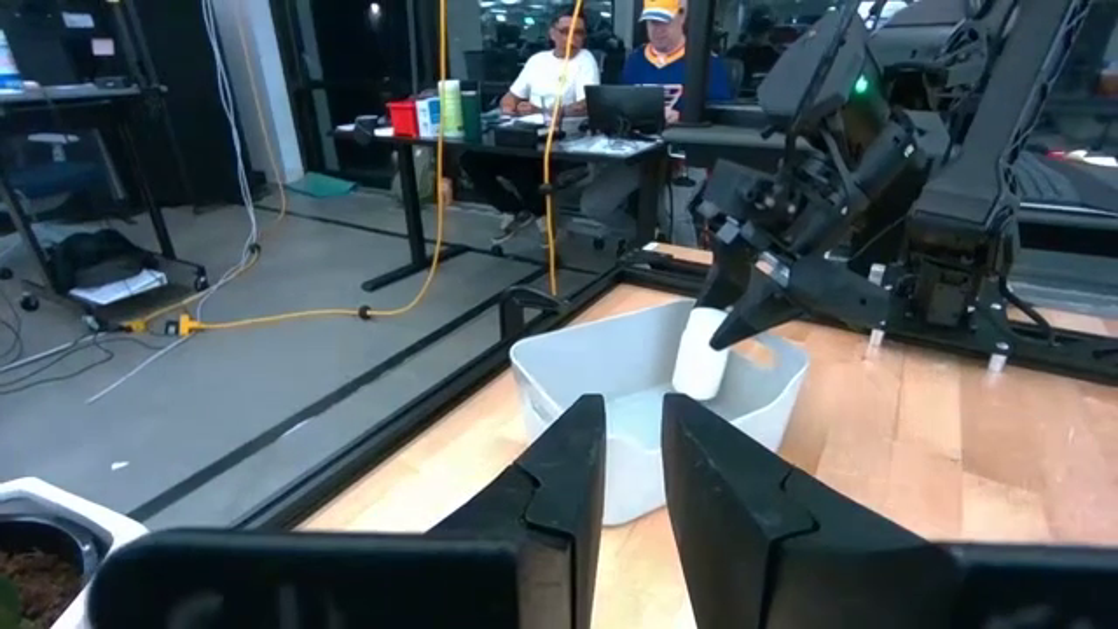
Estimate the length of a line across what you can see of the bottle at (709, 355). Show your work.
Physical span ≈ 3.9 cm
Edge pixels: (680, 348), (728, 360)
Apparent span = √((728 - 680)² + (360 - 348)²) = 49 px
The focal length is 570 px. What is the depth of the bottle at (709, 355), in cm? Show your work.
Distance = focal length · physical span / apparent span = 570 · 3.9 / 49 = 45.4 cm
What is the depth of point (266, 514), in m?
0.36
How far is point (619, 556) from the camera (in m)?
0.35
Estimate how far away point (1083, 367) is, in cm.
51.8
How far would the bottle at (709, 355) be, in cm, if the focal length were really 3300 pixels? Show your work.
Distance = focal length · physical span / apparent span = 3300 · 3.9 / 49 = 262.7 cm
